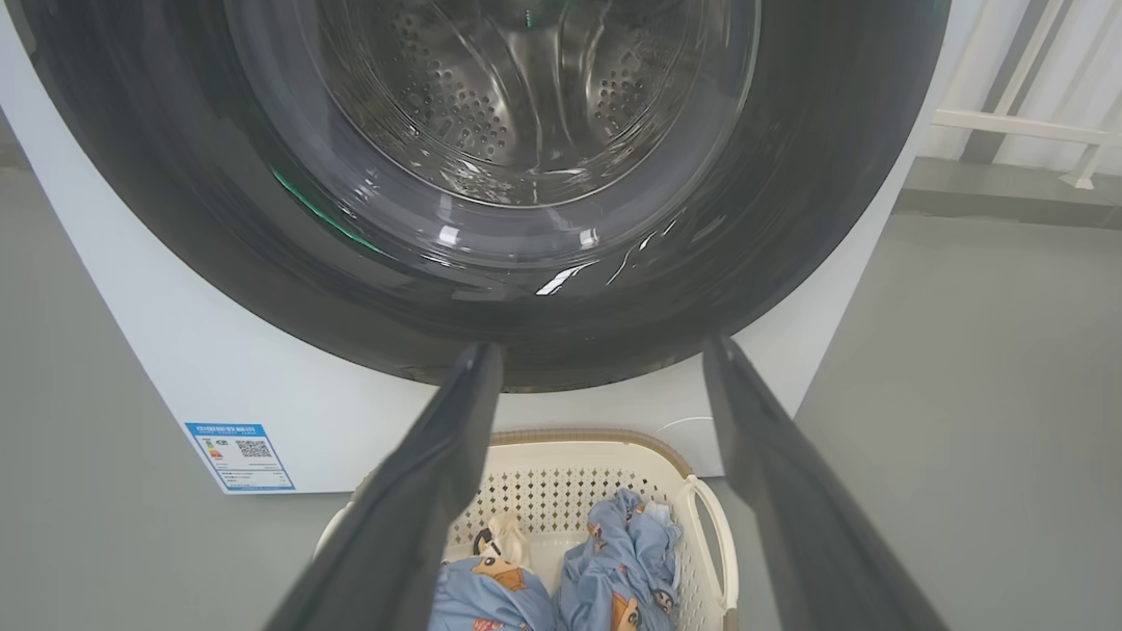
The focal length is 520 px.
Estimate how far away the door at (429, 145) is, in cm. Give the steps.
True size ≈ 46.3 cm
Edge pixels: (80, 145), (903, 145)
Apparent size = 903 - 80 = 823 px
Distance from the camera = focal length × true size / apparent size = 520 × 46.3 / 823 = 29.3 cm
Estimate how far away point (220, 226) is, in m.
0.307
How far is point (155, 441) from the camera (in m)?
0.558
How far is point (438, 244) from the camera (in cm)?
36.9
